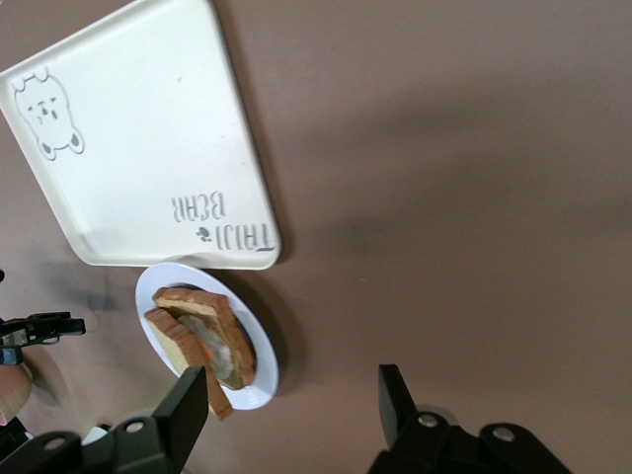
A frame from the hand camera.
Are the camera and the spot at pixel column 159, row 273 less than 200 millimetres apart?
no

Are the camera and the spot at pixel column 50, row 32 less than 180 millimetres apart?
no

Are the camera and the spot at pixel column 126, row 276 less than 1000 millimetres apart?
yes

Are the camera and the spot at pixel column 18, row 160 less than 400 millimetres apart?
no

Are the camera and the spot at pixel column 111, row 365 less than 910 millimetres apart?
yes

Are the camera and the spot at pixel column 321, row 443 less than 300 millimetres apart?
no

How far from the camera would you say the spot at pixel column 443, row 113 is? A rough figure will do. Don't use digits.
two hundred sixty-five millimetres

Distance between the spot at pixel column 126, row 276 and the spot at pixel column 18, row 160 please
A rough figure will do. Don't use digits.
two hundred thirty-four millimetres

